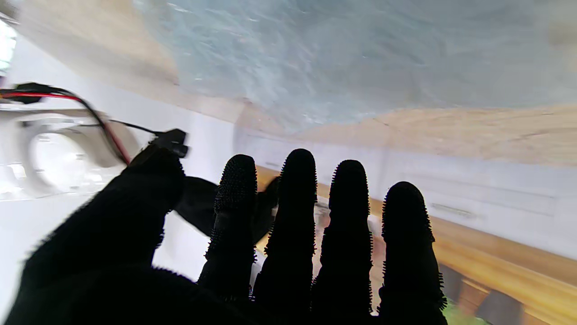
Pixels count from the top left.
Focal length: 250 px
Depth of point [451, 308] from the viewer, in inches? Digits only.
16.2

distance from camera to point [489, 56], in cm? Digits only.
13.7

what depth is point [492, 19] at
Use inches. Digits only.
4.3

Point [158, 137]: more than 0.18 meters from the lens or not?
Yes.

